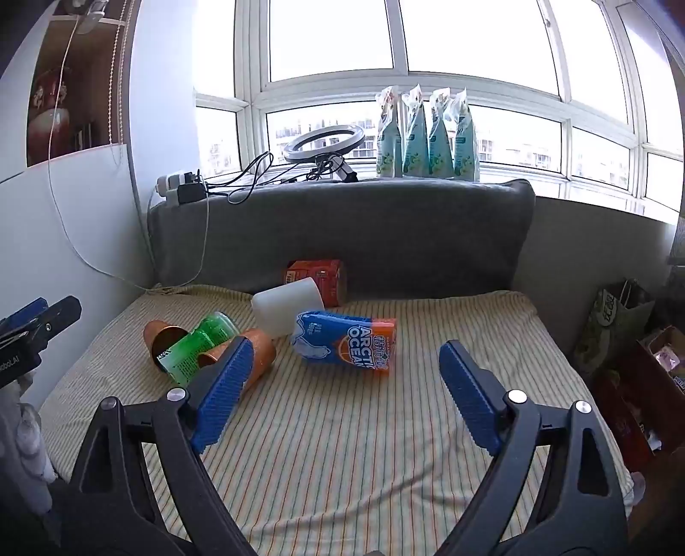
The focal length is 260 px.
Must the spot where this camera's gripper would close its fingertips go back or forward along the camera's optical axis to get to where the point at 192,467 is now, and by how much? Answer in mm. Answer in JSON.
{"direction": "back", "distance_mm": 87}

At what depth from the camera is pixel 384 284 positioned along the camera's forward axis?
48.1 cm

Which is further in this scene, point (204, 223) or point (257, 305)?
point (204, 223)

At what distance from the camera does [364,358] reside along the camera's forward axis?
0.286 meters

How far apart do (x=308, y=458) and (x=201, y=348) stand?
0.184 m

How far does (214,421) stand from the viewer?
68mm

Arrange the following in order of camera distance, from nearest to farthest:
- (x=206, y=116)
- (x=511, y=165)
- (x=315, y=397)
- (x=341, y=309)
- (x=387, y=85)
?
(x=315, y=397)
(x=341, y=309)
(x=206, y=116)
(x=387, y=85)
(x=511, y=165)

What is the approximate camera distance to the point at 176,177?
48.9 cm

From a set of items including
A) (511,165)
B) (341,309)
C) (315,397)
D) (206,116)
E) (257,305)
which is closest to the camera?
(315,397)

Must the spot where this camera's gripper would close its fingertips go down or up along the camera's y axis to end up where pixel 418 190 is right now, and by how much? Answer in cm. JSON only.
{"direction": "up", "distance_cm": 17.2}

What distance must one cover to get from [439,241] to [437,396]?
0.273 meters

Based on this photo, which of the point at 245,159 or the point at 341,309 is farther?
the point at 245,159

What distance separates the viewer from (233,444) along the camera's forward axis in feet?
0.700

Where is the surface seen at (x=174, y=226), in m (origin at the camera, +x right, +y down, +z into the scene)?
(-0.387, -0.101, 0.505)

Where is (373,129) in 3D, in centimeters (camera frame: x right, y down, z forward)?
(13.5, -65.2, 108.8)

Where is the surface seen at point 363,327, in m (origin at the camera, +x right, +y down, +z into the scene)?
(0.021, 0.064, 0.294)

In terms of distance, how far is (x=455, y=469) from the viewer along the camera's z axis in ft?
0.568

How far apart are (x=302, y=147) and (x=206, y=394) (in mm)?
847

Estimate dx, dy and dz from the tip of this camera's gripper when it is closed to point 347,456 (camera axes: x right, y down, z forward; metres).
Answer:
(0.002, 0.137, 0.074)

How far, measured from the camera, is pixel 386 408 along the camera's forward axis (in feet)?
0.831

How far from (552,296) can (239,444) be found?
2.072 feet

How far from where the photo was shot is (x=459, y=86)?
34.87 inches

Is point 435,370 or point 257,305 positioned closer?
point 435,370

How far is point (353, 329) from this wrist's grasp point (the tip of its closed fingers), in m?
0.170

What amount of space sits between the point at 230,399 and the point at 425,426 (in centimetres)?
21.6

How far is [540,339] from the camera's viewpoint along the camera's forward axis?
0.972 feet

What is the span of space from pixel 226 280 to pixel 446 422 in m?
0.482
